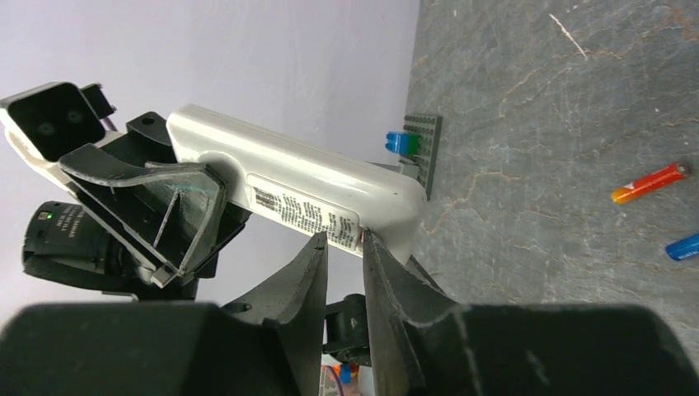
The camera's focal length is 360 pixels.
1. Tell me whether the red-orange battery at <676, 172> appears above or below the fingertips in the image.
In the image, the red-orange battery at <676, 172> is above the fingertips.
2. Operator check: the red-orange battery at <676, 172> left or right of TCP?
The red-orange battery at <676, 172>? right.
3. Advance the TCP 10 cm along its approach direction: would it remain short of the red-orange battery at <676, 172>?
Nope
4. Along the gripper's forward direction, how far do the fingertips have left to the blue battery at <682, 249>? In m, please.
It's 0.023 m.
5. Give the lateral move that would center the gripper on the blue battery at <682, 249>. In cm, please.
Probably 19.1 cm to the right.
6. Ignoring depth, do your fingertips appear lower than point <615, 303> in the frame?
Nope.
